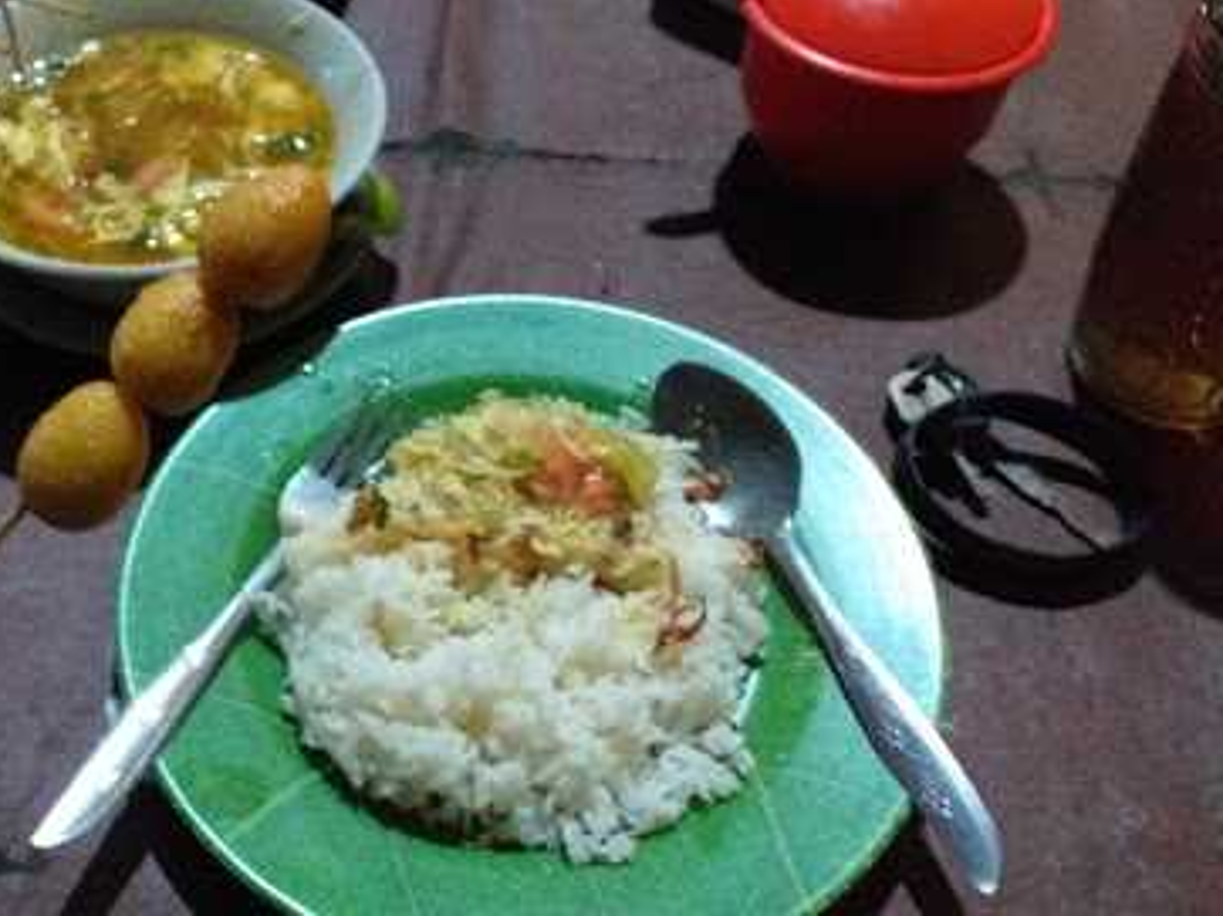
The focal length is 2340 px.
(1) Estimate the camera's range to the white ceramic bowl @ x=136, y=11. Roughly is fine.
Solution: about 80 cm
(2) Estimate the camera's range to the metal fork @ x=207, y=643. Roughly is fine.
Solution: about 61 cm
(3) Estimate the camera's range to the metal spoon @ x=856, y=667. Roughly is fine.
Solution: about 61 cm
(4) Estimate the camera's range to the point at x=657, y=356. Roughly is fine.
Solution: about 69 cm
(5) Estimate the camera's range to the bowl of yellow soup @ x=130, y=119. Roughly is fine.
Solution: about 78 cm
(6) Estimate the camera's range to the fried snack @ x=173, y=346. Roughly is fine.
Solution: about 59 cm
